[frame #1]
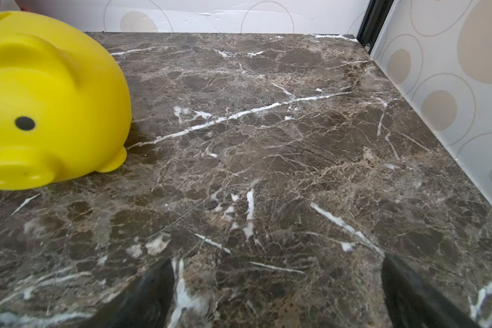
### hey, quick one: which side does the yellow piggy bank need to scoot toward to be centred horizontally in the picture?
Right

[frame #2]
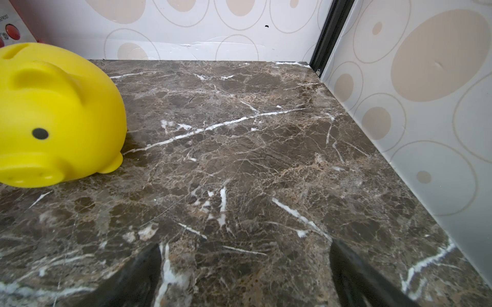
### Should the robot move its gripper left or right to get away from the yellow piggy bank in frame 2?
Right

